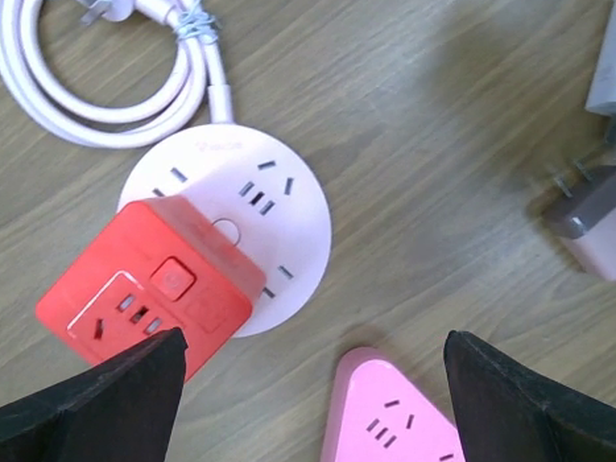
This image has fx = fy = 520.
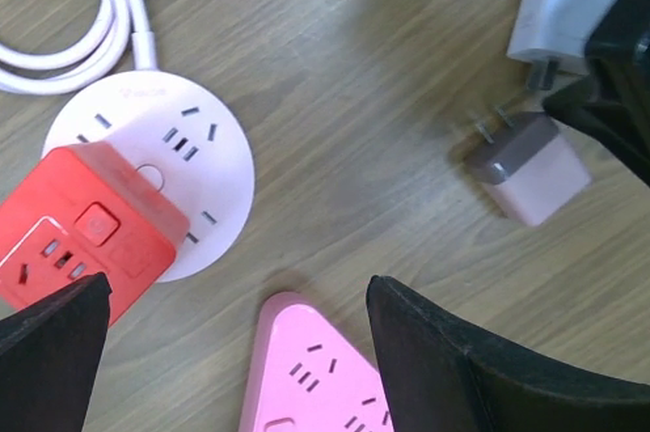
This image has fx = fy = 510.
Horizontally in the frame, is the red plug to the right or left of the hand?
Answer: left
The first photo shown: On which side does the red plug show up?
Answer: left
